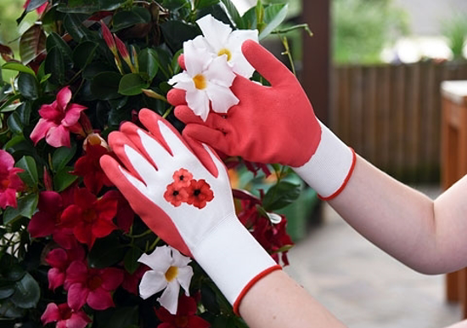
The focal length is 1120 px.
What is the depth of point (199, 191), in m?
1.234
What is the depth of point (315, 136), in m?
1.358
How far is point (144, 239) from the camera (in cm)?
130.5
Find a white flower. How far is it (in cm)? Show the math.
Pixel: (205, 80)
Opposite edges: (189, 40), (217, 112)
Size in pixels = sqrt((217 - 189)^2 + (112 - 40)^2) = 77 px
True size ≈ 8.5 cm
Depth = focal length * true size / size in pixels = 1120 * 8.5 / 77 = 123.6 cm
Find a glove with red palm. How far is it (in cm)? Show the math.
Pixel: (187, 201)
Opposite edges: (122, 125), (253, 283)
Size in pixels = sqrt((253 - 122)^2 + (283 - 125)^2) = 205 px
True size ≈ 22.5 cm
Depth = focal length * true size / size in pixels = 1120 * 22.5 / 205 = 122.9 cm
